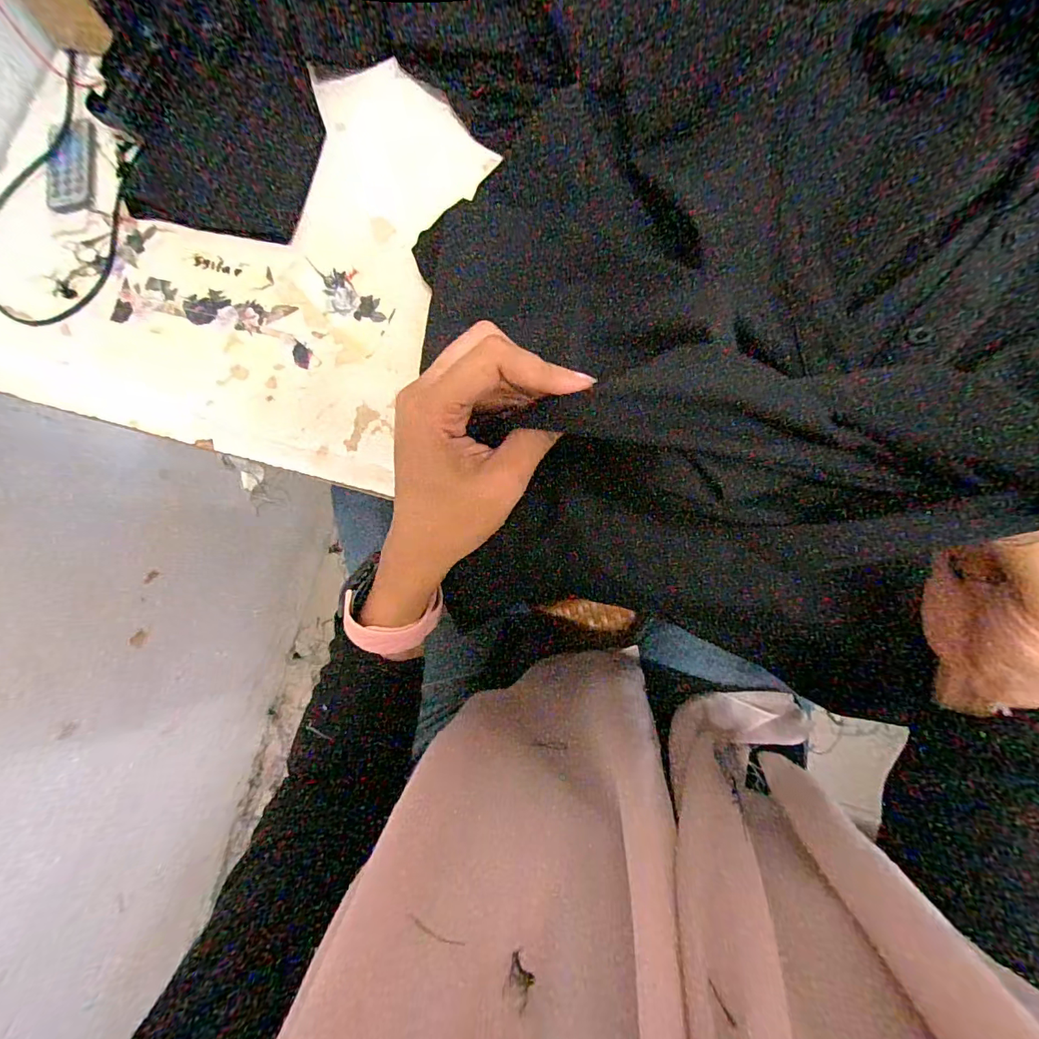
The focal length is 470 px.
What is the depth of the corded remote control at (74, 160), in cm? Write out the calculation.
Edges: (74, 121), (72, 213)
Physical size parallel to the image plane ≈ 7.7 cm
Size in pixels = √((74 − 72)² + (213 − 121)²) = 92 px
Distance = focal length × physical size / size in pixels = 470 × 7.7 / 92 = 39.3 cm
